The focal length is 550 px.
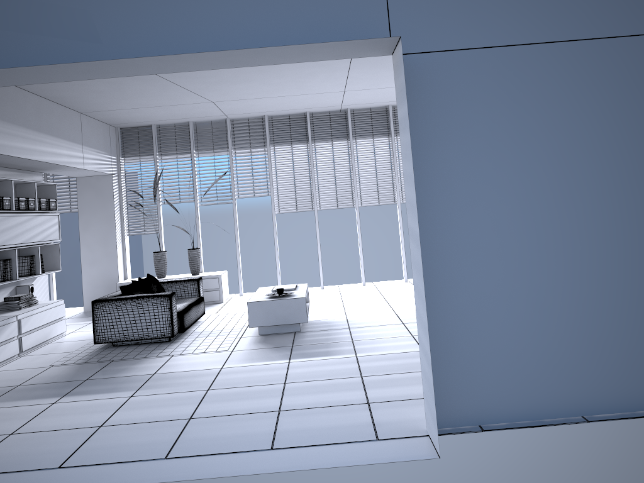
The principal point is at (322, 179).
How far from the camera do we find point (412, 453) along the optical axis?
9.68 feet

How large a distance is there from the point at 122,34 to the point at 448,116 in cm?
202

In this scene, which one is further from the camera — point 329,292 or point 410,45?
point 329,292

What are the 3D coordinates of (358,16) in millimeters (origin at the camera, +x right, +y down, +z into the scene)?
(223, -990, 3364)

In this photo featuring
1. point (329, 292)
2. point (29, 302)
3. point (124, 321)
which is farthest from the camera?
point (329, 292)

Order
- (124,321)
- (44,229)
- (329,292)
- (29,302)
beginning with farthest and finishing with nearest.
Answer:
(329,292) > (44,229) > (29,302) > (124,321)

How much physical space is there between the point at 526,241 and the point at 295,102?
19.4ft

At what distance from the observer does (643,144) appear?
3.33 meters

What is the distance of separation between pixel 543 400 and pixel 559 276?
731mm

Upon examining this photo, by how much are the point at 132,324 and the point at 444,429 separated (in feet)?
13.2

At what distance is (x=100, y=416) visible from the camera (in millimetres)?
3931

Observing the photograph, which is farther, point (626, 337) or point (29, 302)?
point (29, 302)

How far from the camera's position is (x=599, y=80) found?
3349 millimetres

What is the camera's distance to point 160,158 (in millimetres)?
9637

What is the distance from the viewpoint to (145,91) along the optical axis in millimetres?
7191

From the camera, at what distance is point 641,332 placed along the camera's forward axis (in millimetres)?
3263

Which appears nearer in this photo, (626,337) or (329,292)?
(626,337)

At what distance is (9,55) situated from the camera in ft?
11.0

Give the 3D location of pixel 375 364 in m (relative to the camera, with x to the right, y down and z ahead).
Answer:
(0.45, 1.55, 4.66)

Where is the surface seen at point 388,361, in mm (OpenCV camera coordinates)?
(563, 1544, 4701)

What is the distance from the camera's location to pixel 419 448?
300 cm

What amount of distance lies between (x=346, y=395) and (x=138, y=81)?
178 inches

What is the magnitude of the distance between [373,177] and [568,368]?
651 centimetres
